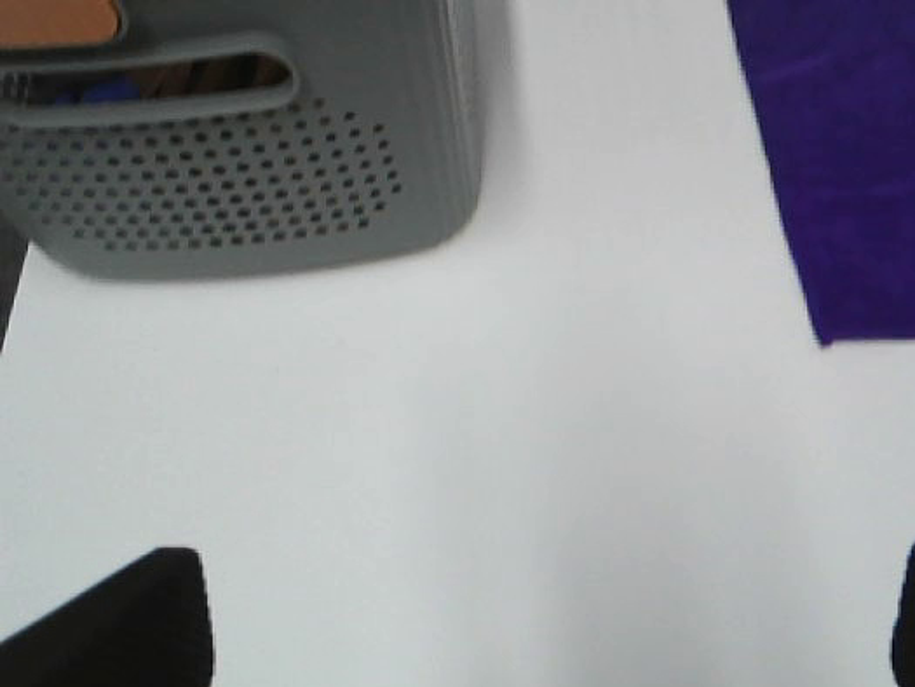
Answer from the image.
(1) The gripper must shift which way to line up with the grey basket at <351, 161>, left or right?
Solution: left
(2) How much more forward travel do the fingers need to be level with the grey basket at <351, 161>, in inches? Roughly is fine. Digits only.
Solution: 11
